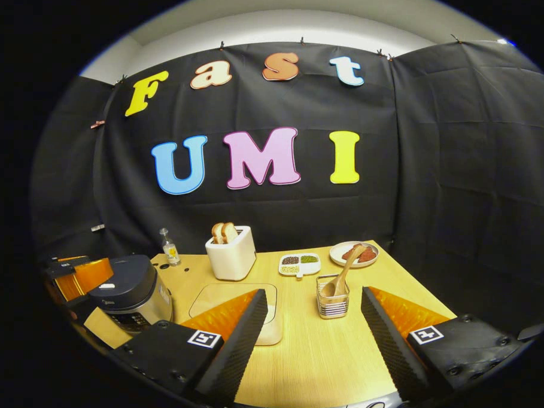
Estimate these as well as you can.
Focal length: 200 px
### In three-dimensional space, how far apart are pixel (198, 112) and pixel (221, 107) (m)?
0.114

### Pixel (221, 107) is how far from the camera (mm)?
805

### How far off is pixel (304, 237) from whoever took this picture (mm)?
970

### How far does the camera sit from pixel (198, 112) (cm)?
79.1

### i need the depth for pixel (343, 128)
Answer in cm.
91.8

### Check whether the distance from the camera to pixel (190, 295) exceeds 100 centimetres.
no

